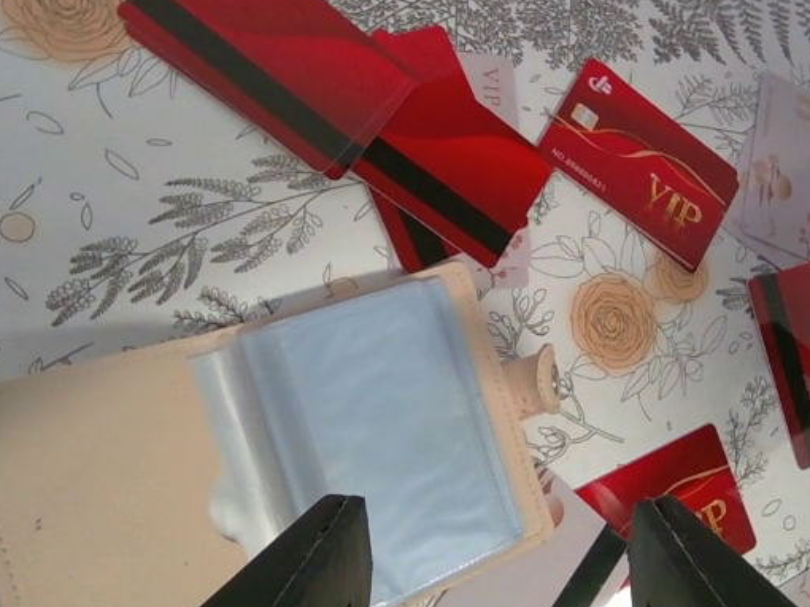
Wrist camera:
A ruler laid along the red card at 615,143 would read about 87 millimetres.
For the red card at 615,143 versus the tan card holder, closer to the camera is the tan card holder.
